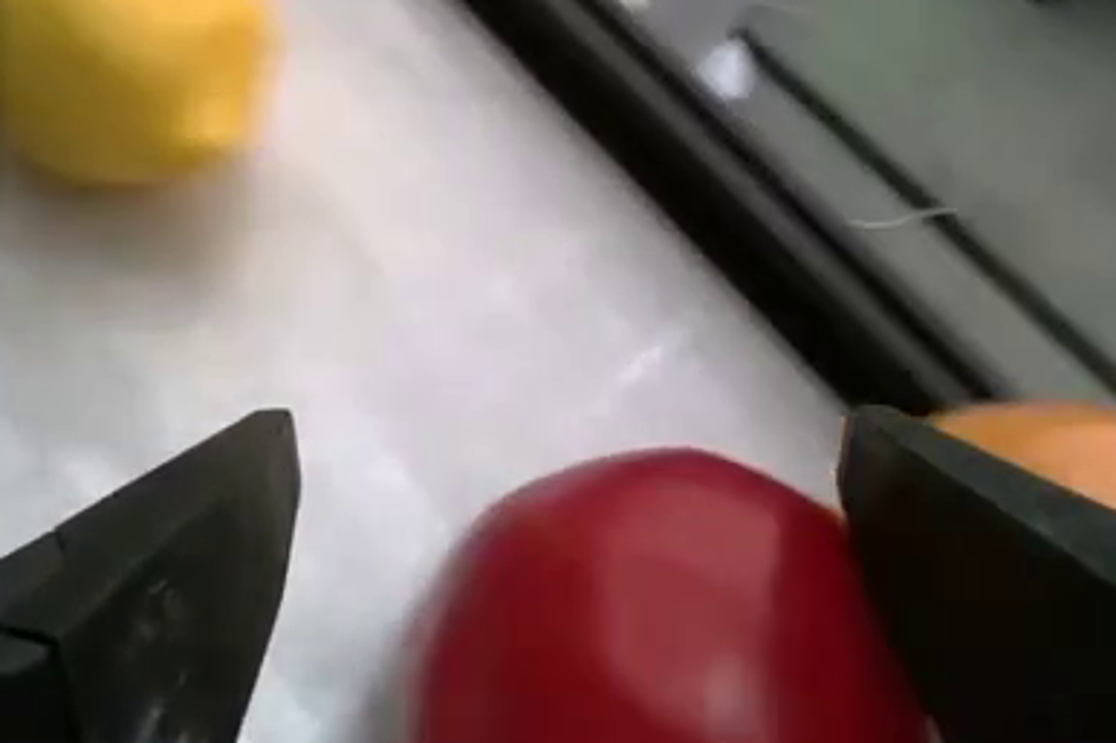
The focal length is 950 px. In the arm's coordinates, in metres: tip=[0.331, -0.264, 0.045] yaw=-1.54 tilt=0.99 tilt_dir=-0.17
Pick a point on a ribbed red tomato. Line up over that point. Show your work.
Ribbed red tomato: at (660, 675)
Going straight down, the gripper lands at: (449, 586)
Offset right in the picture ~ 0.003 m
Offset up in the picture ~ -0.026 m
Picture right, in the arm's axes = (cos(yaw), sin(yaw)) = (cos(-1.54), sin(-1.54)) = (0.031, -1.000)
Picture up, in the arm's axes = (-sin(yaw), cos(yaw)) = (1.000, 0.031)
Move = offset right * picture right + offset up * picture up = 0.003 * (0.031, -1.000) + (-0.026) * (1.000, 0.031) = (-0.026, -0.004) m
New position = tip + move = (0.331, -0.264) + (-0.026, -0.004) = (0.305, -0.268) m
Length of the move = sqrt((-0.026)**2 + (-0.004)**2) = 0.026 m
Lined up before moving (within 0.02 m)? 0.026 >= 0.02, so no
